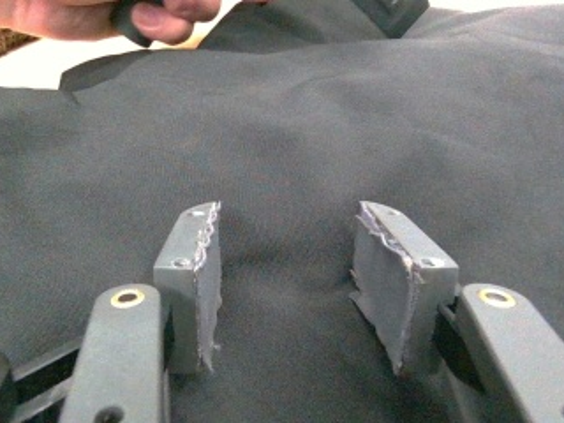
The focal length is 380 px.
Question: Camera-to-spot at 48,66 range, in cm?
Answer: about 24.7 centimetres

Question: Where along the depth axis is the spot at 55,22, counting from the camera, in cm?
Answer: about 17.6 centimetres

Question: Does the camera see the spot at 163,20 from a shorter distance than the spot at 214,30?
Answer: yes

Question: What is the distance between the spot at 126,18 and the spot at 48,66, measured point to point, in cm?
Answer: about 10.3 centimetres

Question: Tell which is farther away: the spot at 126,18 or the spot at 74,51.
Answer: the spot at 74,51

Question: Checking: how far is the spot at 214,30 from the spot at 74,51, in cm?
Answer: about 10.3 centimetres

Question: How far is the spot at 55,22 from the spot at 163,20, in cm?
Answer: about 5.1 centimetres

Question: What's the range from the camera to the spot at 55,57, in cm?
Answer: about 25.4 centimetres

